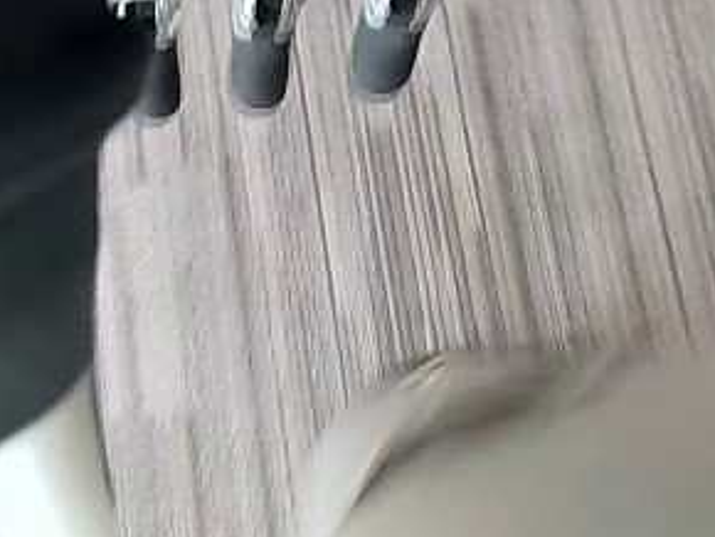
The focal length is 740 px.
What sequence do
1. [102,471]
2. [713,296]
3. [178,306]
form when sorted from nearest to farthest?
1. [102,471]
2. [713,296]
3. [178,306]

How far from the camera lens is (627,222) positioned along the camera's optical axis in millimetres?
606

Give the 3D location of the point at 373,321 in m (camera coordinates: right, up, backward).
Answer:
(0.012, -0.044, -0.652)

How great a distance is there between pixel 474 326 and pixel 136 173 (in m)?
0.345

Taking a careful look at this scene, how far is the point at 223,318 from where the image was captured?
0.690 m

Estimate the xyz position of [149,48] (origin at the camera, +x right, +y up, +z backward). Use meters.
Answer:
(-0.020, 0.021, -0.068)

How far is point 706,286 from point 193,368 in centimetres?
42.0

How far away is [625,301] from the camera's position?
0.606m

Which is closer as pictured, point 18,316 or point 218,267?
point 18,316

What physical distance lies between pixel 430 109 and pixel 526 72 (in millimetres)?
78

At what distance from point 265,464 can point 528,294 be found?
0.269 meters

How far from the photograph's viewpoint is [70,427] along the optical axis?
0.080 meters

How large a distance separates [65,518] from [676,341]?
0.567 meters

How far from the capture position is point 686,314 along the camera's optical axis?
59.1 centimetres

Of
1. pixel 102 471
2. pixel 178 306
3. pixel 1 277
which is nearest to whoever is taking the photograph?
pixel 1 277

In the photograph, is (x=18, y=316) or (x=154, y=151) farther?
(x=154, y=151)

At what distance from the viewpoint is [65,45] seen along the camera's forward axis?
56 millimetres

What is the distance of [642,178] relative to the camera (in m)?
0.603

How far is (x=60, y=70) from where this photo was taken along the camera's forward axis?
0.187 ft

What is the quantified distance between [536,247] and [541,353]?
81 mm

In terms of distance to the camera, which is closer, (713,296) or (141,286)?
(713,296)

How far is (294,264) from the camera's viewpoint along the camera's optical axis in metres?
0.671

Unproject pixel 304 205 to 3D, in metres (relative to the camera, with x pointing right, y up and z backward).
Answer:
(-0.047, 0.056, -0.667)
